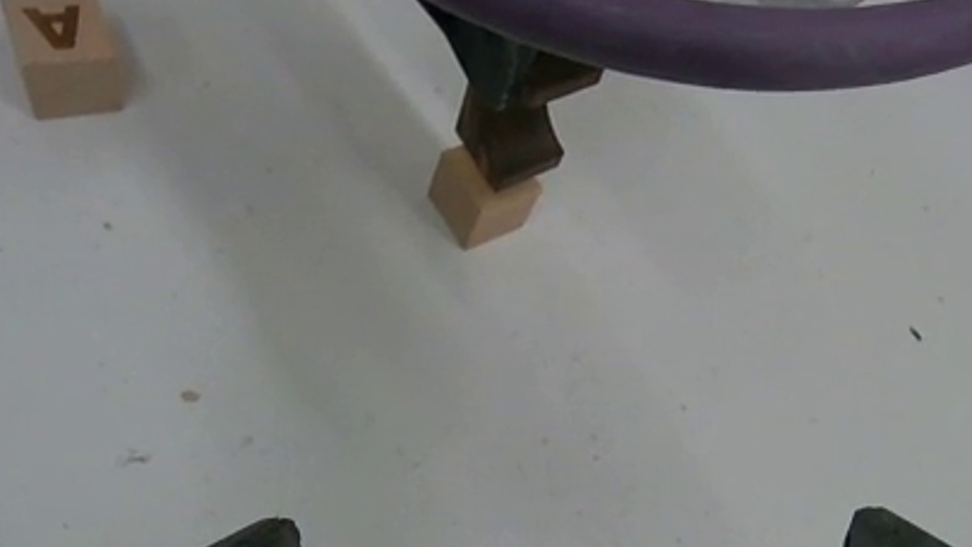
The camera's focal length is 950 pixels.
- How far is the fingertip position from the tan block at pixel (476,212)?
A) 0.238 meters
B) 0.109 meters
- A
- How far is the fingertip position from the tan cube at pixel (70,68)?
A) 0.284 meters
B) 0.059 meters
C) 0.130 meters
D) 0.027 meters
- A
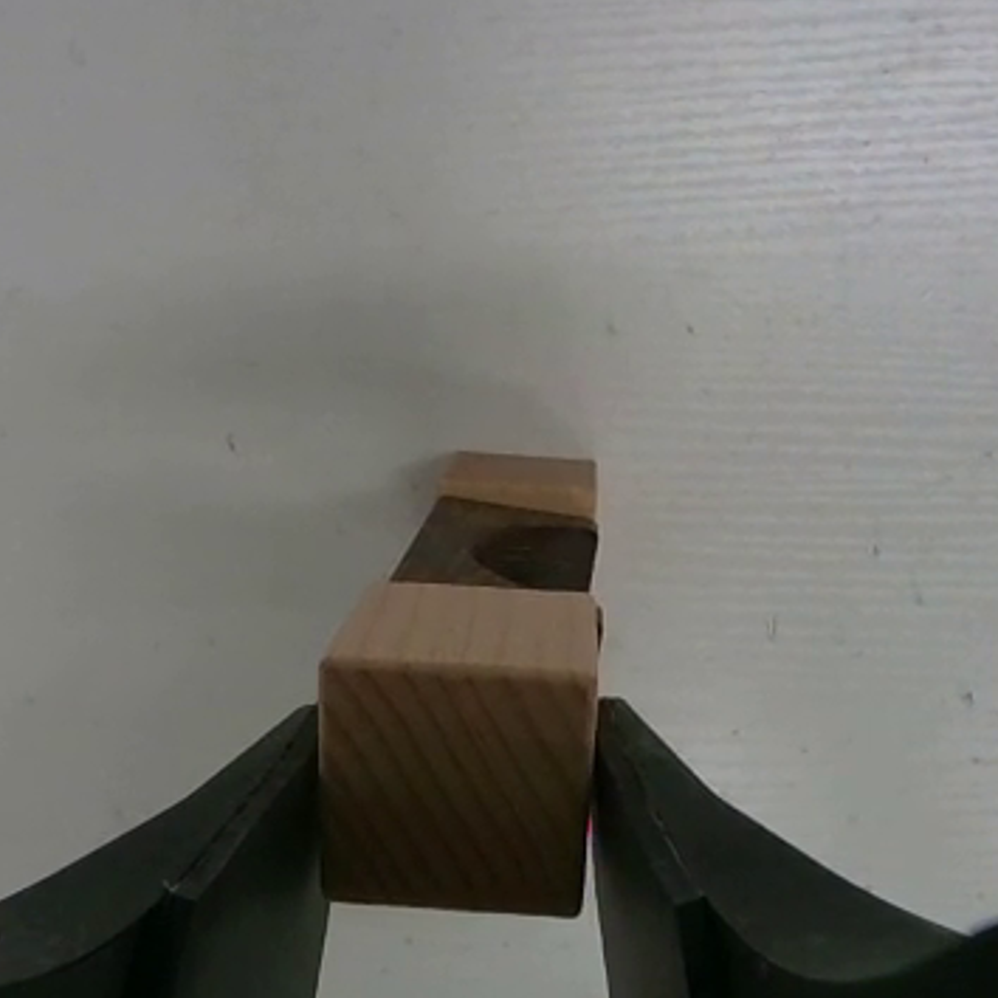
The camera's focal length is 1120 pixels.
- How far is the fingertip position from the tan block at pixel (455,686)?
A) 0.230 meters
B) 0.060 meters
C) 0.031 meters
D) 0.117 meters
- C
